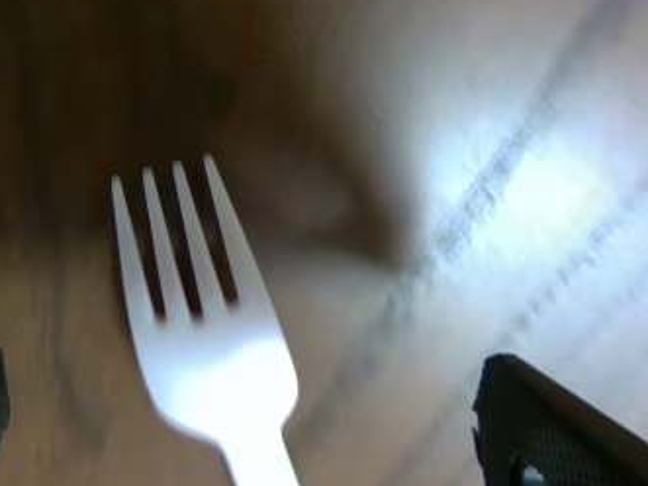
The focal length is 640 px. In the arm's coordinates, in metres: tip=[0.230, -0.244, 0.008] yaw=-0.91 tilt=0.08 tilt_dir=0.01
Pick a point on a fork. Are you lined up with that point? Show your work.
Fork: pixel (214, 357)
Where the gripper would land: (231, 319)
Gap right in the image ≈ -0.003 m
Gap up in the image ≈ -0.008 m
Image right, in the arm's axes = (cos(yaw), sin(yaw)) = (cos(-0.91), sin(-0.91)) = (0.614, -0.790)
Image up, in the arm's axes = (-sin(yaw), cos(yaw)) = (0.790, 0.614)
Move = gap right × image right + gap up × image up = -0.003 × (0.614, -0.790) + (-0.008) × (0.790, 0.614) = (-0.008, -0.003) m
Goal = tip + move = (0.230, -0.244) + (-0.008, -0.003) = (0.222, -0.247) m
Distance to move = √((-0.008)² + (-0.003)²) = 0.009 m
Lined up (within 0.02 m)? 0.009 < 0.02, so yes
